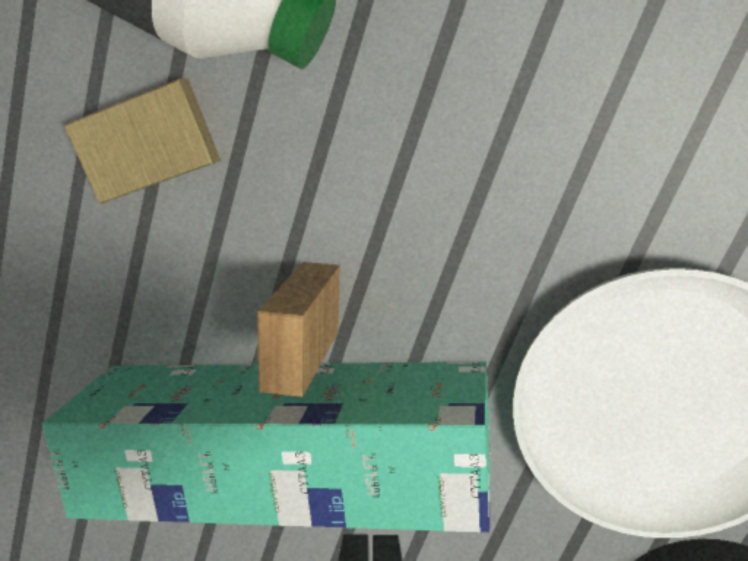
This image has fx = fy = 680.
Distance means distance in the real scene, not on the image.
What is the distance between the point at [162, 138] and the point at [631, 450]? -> 10.2 inches
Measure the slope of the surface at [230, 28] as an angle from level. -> 47°
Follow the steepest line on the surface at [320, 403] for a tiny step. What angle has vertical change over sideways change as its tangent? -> 90°
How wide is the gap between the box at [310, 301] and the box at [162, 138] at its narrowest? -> 2.3 inches
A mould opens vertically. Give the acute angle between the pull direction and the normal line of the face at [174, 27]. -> 43°
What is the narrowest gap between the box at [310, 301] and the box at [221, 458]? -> 0.6 inches
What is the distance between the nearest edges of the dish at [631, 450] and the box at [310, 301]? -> 3.3 inches
